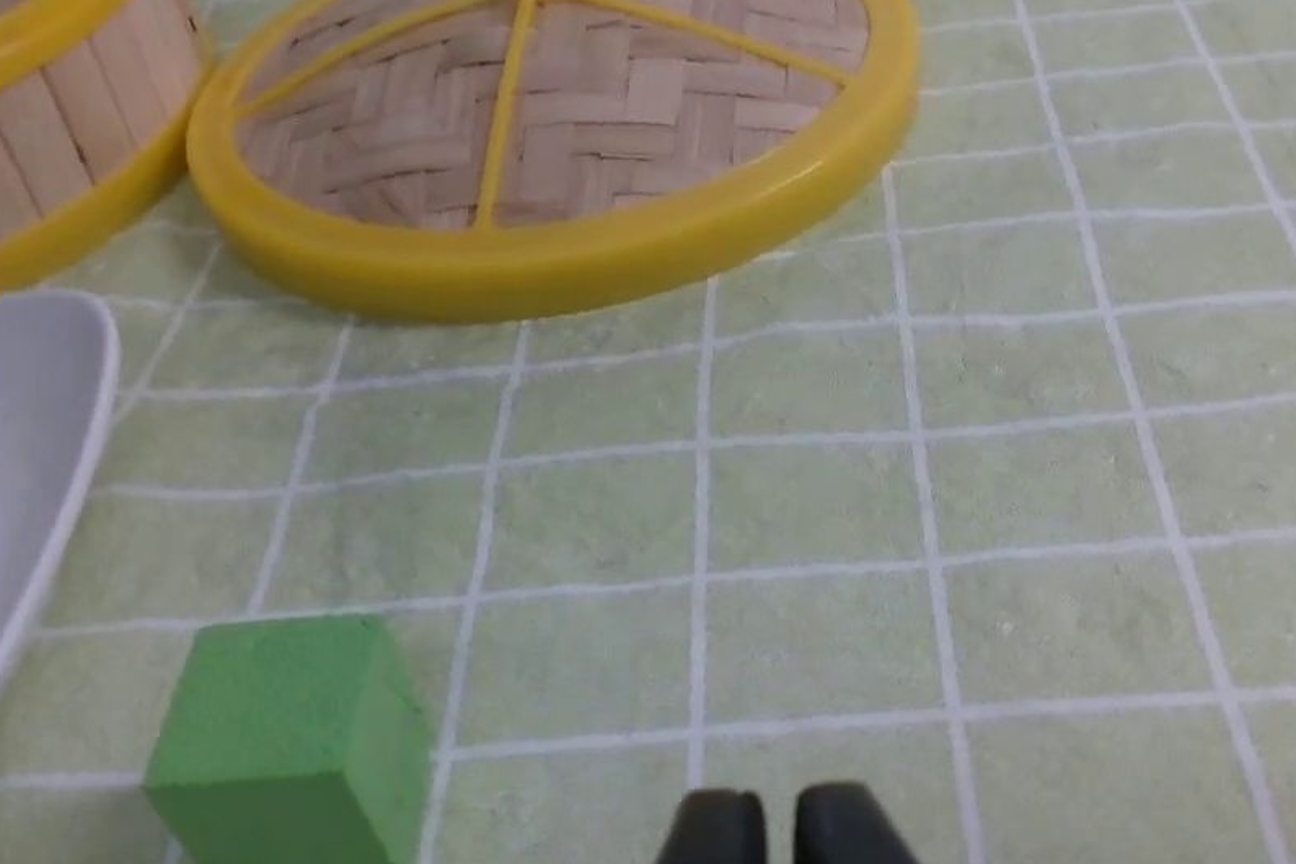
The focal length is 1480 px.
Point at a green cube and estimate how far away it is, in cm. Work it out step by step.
Pixel: (289, 752)
Endpoints: (149, 763), (433, 751)
Size in the image = √((433 - 149)² + (763 - 751)²) = 284 px
Physical size ≈ 5.1 cm
Depth = focal length · physical size / size in the image = 1480 · 5.1 / 284 = 26.6 cm
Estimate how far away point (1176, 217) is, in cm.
38.3
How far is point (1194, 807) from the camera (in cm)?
25.2
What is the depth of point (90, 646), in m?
0.317
